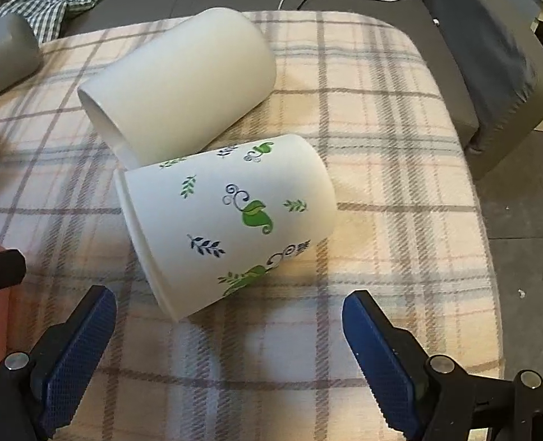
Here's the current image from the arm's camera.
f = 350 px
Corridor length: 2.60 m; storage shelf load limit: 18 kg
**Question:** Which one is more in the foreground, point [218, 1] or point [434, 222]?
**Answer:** point [434, 222]

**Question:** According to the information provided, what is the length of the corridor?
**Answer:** The length of the corridor is 2.60 m.

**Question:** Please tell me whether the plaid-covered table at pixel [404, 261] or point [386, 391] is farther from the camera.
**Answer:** plaid-covered table at pixel [404, 261]

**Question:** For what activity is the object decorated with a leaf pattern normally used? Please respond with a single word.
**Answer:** Drinking

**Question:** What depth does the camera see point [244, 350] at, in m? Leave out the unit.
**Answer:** 0.156

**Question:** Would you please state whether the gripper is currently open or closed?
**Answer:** The gripper is open.

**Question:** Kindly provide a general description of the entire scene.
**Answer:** Two pale cups lie on their sides on a surface with a plaid pattern, the nearer one decorated with green and purple leaf designs and the one behind it plain. Two dark gripper fingers extend into view from the lower edge, and part of a dark grey object is visible at the upper left.

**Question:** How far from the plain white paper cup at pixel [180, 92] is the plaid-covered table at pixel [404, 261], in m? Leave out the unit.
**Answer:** 0.143

